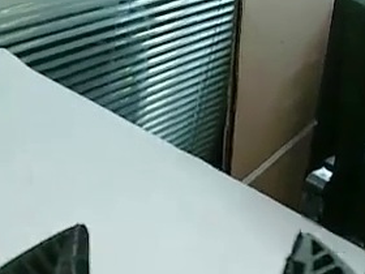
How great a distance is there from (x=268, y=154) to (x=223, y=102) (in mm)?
167

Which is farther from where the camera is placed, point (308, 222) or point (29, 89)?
point (29, 89)

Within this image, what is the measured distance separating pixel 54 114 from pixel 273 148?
2.598ft

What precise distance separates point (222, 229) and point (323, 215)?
298 mm

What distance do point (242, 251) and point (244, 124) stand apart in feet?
2.350

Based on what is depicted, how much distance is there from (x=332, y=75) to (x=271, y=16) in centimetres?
35.9

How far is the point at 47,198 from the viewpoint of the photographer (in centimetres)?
53.2

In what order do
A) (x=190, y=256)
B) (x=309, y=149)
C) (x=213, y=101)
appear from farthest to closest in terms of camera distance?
(x=309, y=149) > (x=213, y=101) > (x=190, y=256)

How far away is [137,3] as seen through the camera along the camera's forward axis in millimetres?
1004

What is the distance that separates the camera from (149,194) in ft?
1.826

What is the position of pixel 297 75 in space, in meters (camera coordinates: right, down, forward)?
(0.255, -0.137, 1.340)

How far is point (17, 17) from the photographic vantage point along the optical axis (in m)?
0.831

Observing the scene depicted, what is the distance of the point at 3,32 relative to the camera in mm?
823

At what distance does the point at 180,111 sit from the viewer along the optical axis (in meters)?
1.222

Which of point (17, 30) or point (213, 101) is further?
point (213, 101)

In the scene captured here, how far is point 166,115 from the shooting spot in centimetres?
119.3

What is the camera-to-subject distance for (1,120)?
2.074 ft

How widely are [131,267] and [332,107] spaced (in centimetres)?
111.6

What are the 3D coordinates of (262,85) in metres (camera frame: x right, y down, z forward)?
(0.162, -0.104, 1.217)

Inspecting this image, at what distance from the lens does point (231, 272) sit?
19.15 inches

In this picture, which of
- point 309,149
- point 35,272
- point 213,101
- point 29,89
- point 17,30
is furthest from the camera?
point 309,149

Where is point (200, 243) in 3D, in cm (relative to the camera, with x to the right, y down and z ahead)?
(1.5, 9.2, 50.9)

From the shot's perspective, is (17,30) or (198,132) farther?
(198,132)
